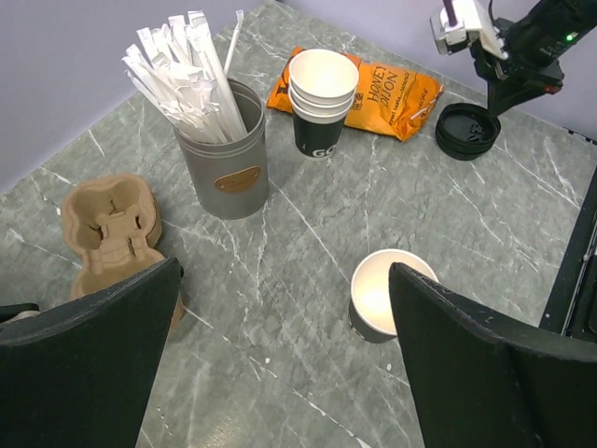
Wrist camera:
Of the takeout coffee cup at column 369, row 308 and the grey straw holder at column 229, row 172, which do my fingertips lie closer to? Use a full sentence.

The fingertips lie closer to one of the takeout coffee cup at column 369, row 308 and the grey straw holder at column 229, row 172: the takeout coffee cup.

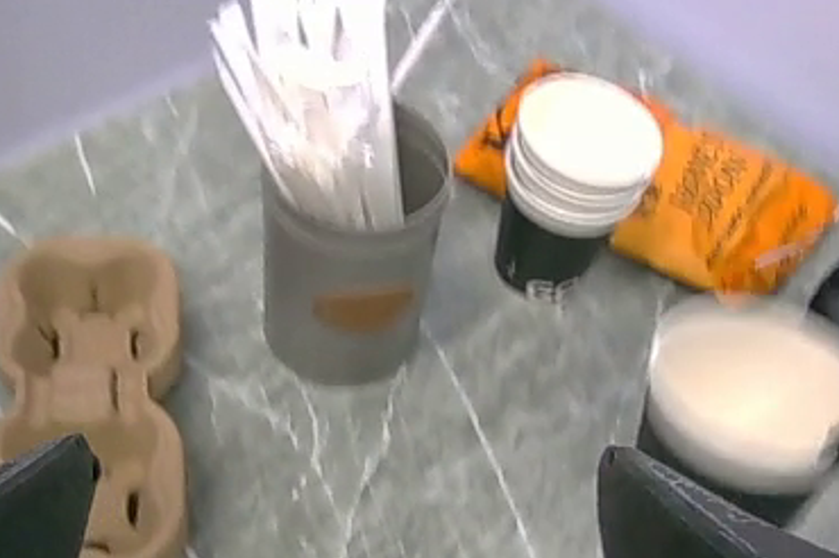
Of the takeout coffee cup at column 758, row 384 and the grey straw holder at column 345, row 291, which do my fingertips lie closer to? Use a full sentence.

The fingertips lie closer to one of the takeout coffee cup at column 758, row 384 and the grey straw holder at column 345, row 291: the takeout coffee cup.

